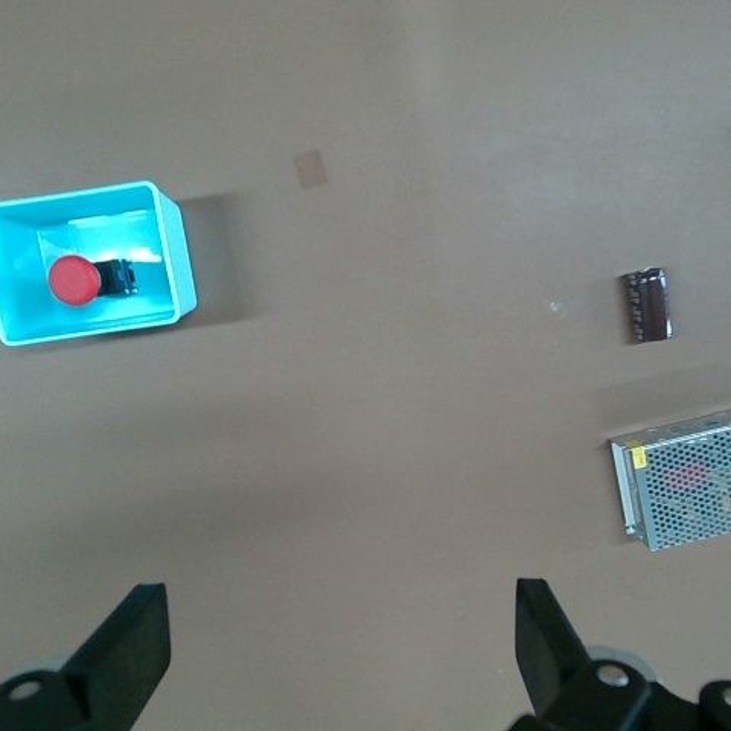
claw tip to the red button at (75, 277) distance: 38.3 cm
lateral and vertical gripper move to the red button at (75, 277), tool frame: 22.3 cm to the left and 10.9 cm up
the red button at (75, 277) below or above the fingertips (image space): above
